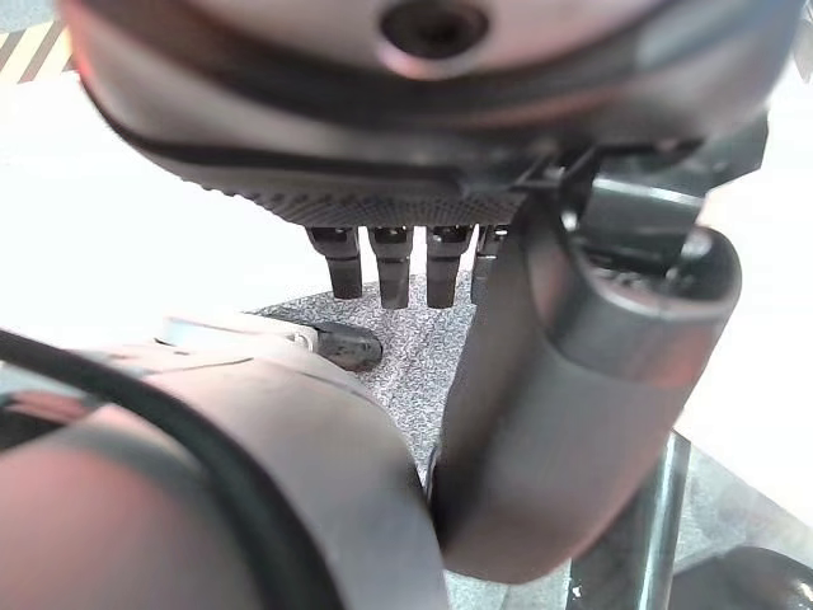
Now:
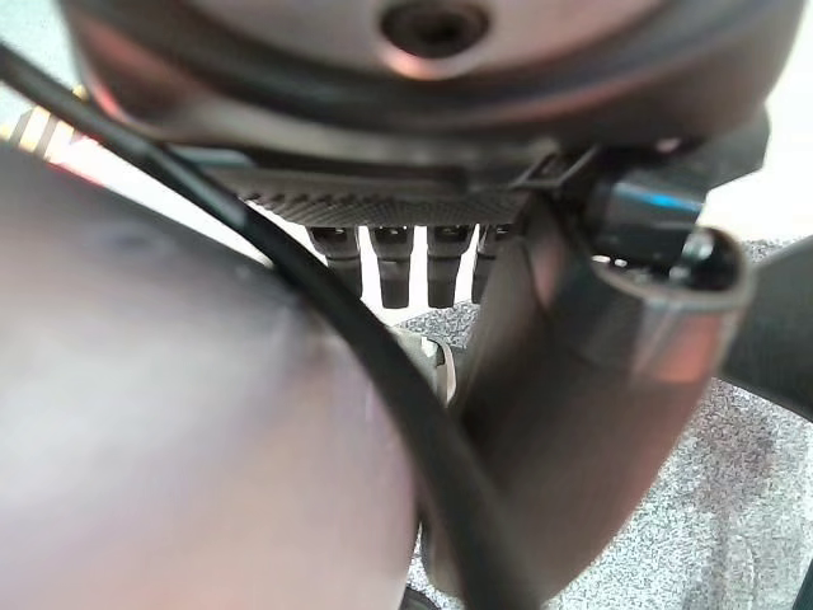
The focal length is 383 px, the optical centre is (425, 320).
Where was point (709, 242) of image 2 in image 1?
on the gripper
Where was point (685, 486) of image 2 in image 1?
hidden
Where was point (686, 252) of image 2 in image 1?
on the gripper
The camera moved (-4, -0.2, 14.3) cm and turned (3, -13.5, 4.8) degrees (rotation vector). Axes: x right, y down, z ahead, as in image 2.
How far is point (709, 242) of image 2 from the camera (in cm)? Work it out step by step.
Same point in image 1: it moves with the camera, so can't triangulate
Depth: about 6.0 cm
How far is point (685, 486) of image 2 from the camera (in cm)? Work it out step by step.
Same point in image 1: hidden, so can't triangulate
Depth: about 50.4 cm
